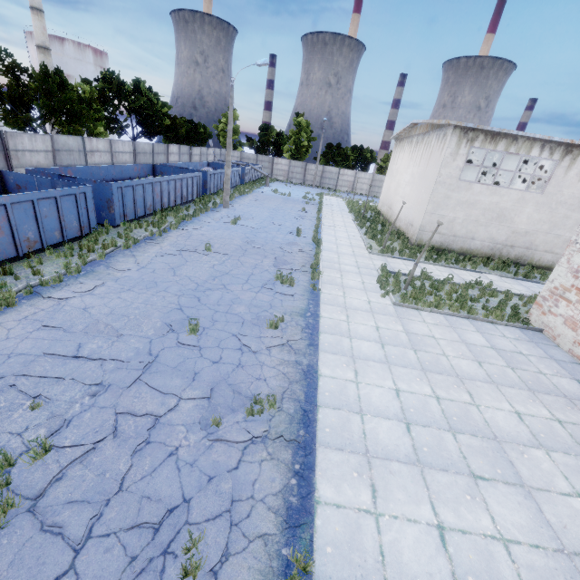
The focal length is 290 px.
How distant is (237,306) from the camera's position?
985cm

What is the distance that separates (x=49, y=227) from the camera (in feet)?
37.0

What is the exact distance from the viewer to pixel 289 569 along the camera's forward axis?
3.86 m

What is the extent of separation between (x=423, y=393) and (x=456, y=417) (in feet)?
2.73

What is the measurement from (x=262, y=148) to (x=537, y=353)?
52907 millimetres

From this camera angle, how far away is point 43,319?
25.3 ft

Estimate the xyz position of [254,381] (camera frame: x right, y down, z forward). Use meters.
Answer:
(-0.85, 2.15, 6.85)

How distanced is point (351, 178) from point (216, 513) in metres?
52.7

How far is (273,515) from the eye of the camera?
14.4ft

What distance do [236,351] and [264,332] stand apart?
1.22 metres

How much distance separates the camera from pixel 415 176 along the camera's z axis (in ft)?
77.9

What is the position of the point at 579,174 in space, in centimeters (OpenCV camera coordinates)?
(1842, -735, 1845)

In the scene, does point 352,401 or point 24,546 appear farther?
point 352,401

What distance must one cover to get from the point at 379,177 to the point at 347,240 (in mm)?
35287

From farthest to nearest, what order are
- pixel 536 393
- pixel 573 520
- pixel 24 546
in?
pixel 536 393 → pixel 573 520 → pixel 24 546

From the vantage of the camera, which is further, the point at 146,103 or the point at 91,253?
the point at 146,103

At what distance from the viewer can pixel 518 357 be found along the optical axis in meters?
9.60

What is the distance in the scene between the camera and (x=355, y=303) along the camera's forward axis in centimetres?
1148

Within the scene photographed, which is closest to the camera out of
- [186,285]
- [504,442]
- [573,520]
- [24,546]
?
[24,546]

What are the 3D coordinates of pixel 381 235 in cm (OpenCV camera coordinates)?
(737, -444, 2347)

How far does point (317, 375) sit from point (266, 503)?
3.23 meters

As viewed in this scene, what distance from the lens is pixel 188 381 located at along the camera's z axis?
6.48 meters

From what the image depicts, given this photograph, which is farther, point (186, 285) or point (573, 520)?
point (186, 285)
